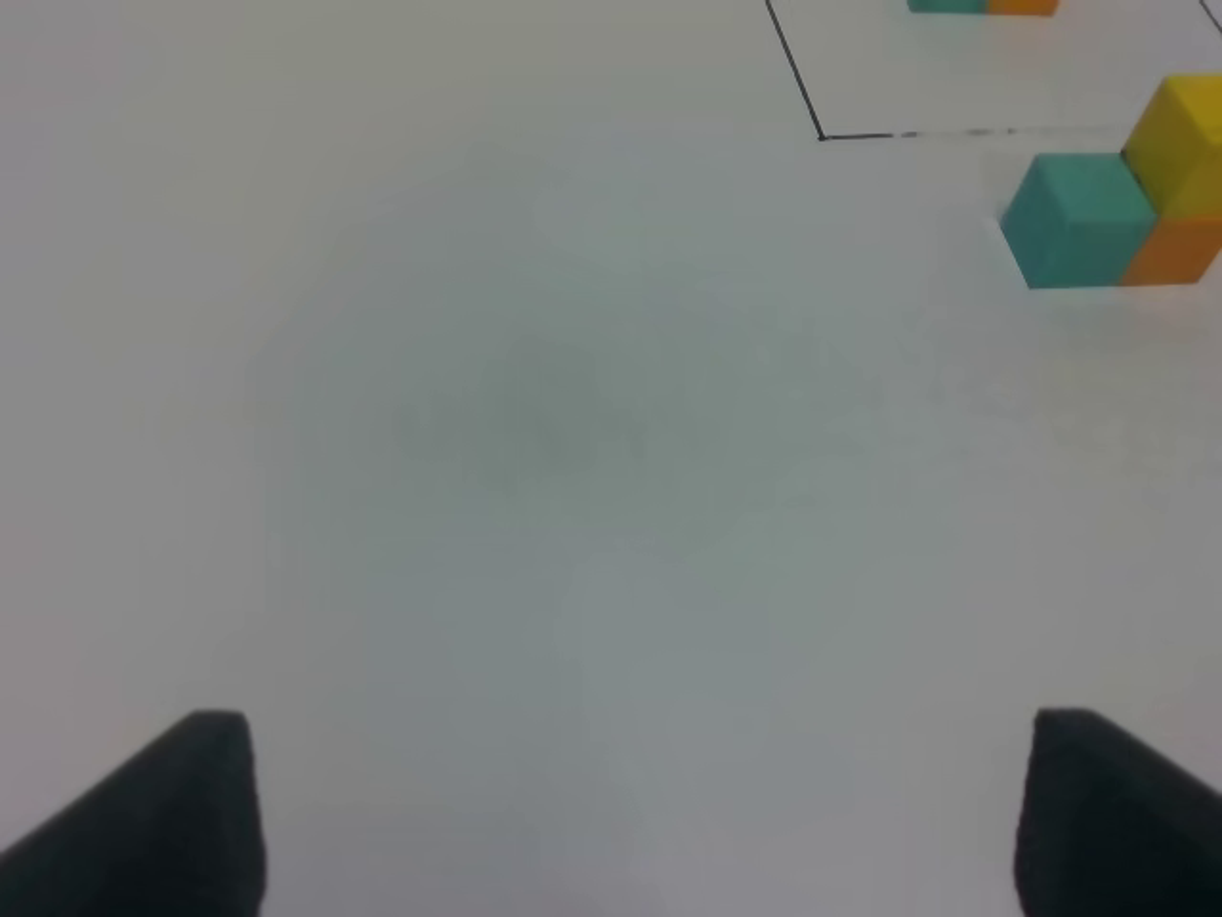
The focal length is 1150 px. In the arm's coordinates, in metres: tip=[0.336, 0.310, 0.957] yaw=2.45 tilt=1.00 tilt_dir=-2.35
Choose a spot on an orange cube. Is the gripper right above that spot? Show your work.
Orange cube: at (1180, 247)
Where the gripper would land: below the picture
Offset right in the picture: about 0.261 m
Offset up in the picture: about 0.301 m
Picture right, in the arm's axes = (cos(yaw), sin(yaw)) = (cos(2.45), sin(2.45)) = (-0.770, 0.638)
Picture up, in the arm's axes = (-sin(yaw), cos(yaw)) = (-0.638, -0.770)
Move = offset right * picture right + offset up * picture up = 0.261 * (-0.770, 0.638) + 0.301 * (-0.638, -0.770) = (-0.393, -0.065) m
Goal = tip + move = (0.336, 0.310) + (-0.393, -0.065) = (-0.057, 0.245) m
Distance to move = sqrt((-0.393)^2 + (-0.065)^2) = 0.398 m
Lined up (within 0.02 m)? 0.398 >= 0.02, so no
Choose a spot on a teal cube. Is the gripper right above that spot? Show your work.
Teal cube: at (1079, 218)
Where the gripper would land: below the picture
Offset right in the picture: about 0.209 m
Offset up in the picture: about 0.298 m
Picture right, in the arm's axes = (cos(yaw), sin(yaw)) = (cos(2.45), sin(2.45)) = (-0.770, 0.638)
Picture up, in the arm's axes = (-sin(yaw), cos(yaw)) = (-0.638, -0.770)
Move = offset right * picture right + offset up * picture up = 0.209 * (-0.770, 0.638) + 0.298 * (-0.638, -0.770) = (-0.351, -0.096) m
Goal = tip + move = (0.336, 0.310) + (-0.351, -0.096) = (-0.015, 0.214) m
Distance to move = sqrt((-0.351)^2 + (-0.096)^2) = 0.364 m
Lined up (within 0.02 m)? 0.364 >= 0.02, so no
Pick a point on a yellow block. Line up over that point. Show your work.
Yellow block: at (1173, 151)
Where the gripper would land: below the picture
Offset right in the picture: about 0.240 m
Offset up in the picture: about 0.314 m
Picture right, in the arm's axes = (cos(yaw), sin(yaw)) = (cos(2.45), sin(2.45)) = (-0.770, 0.638)
Picture up, in the arm's axes = (-sin(yaw), cos(yaw)) = (-0.638, -0.770)
Move = offset right * picture right + offset up * picture up = 0.240 * (-0.770, 0.638) + 0.314 * (-0.638, -0.770) = (-0.385, -0.089) m
Goal = tip + move = (0.336, 0.310) + (-0.385, -0.089) = (-0.049, 0.221) m
Distance to move = sqrt((-0.385)^2 + (-0.089)^2) = 0.395 m
Lined up to begin with (within 0.02 m)? 0.395 >= 0.02, so no
